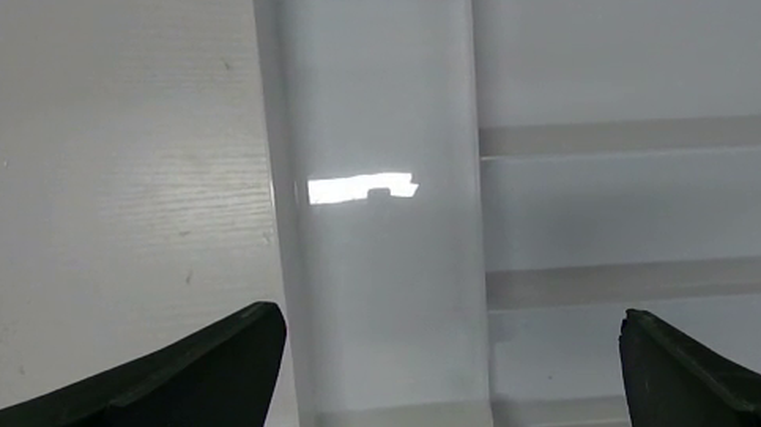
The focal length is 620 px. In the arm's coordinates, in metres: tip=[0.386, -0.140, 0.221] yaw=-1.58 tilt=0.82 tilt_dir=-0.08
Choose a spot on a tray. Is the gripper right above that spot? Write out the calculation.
Tray: at (380, 260)
Where the gripper would land: (435, 254)
Gap right in the picture ≈ -0.031 m
Gap up in the picture ≈ -0.003 m
Picture right, in the arm's axes = (cos(yaw), sin(yaw)) = (cos(-1.58), sin(-1.58)) = (-0.009, -1.000)
Picture up, in the arm's axes = (-sin(yaw), cos(yaw)) = (1.000, -0.009)
Move = gap right * picture right + gap up * picture up = -0.031 * (-0.009, -1.000) + (-0.003) * (1.000, -0.009) = (-0.003, 0.031) m
Target = tip + move = (0.386, -0.140) + (-0.003, 0.031) = (0.383, -0.109) m
Distance to move = sqrt((-0.003)^2 + 0.031^2) = 0.031 m
Lined up (within 0.02 m)? 0.031 >= 0.02, so no
